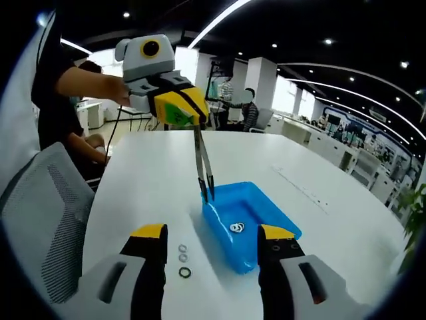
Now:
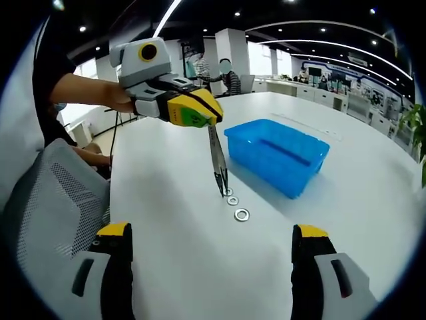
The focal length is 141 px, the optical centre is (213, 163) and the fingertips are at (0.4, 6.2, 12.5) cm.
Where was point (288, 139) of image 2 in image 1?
[265, 209]
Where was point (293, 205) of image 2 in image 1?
[236, 279]
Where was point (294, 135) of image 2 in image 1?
[272, 208]
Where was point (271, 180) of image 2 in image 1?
[226, 251]
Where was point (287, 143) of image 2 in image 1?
[264, 214]
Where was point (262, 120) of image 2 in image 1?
[248, 183]
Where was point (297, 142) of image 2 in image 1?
[272, 215]
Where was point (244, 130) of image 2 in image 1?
[227, 191]
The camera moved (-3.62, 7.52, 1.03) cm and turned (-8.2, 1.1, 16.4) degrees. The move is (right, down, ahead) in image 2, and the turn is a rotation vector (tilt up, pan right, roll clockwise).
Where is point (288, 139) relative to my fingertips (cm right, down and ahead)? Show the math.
Match in image 1: (265, 209)
Lens distortion: too large to triangulate
Estimated depth ≈ 25.8 cm
Right of the camera ≈ 15.4 cm
Down from the camera ≈ -5.0 cm
From the fingertips = (right, down, depth) − fingertips = (15.4, -5.0, 25.8) − (0.4, 6.2, 12.5) = (15.0, -11.2, 13.3) cm
Between the fingers? no
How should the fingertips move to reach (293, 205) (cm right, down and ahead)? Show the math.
Match in image 1: (236, 279)
Lens distortion: too large to triangulate
Estimated depth ≈ 16.5 cm
Right of the camera ≈ 10.9 cm
Down from the camera ≈ 5.7 cm
From the fingertips = (right, down, depth) − fingertips = (10.9, 5.7, 16.5) − (0.4, 6.2, 12.5) = (10.5, -0.5, 4.0) cm
Between the fingers? no
